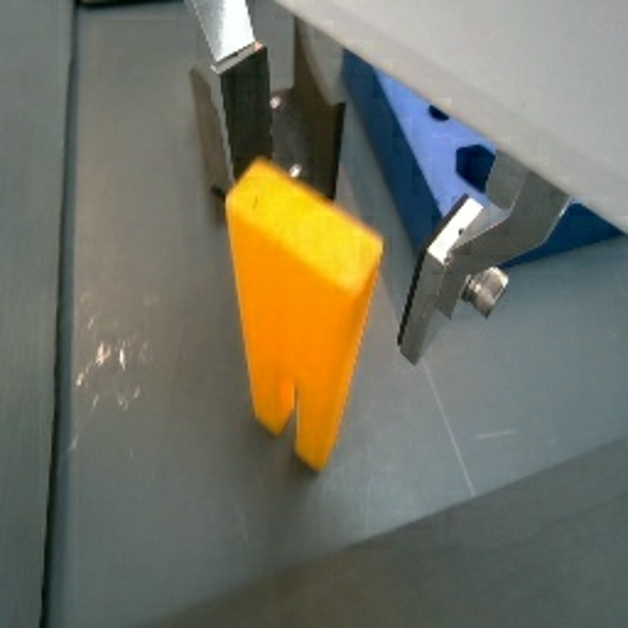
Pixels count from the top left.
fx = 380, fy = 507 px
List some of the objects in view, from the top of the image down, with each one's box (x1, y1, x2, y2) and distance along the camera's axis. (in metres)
1. metal bracket: [191, 22, 343, 199]; 0.139 m
2. blue plastic block: [343, 52, 621, 265]; 0.293 m
3. orange plastic block: [226, 159, 383, 471]; 0.126 m

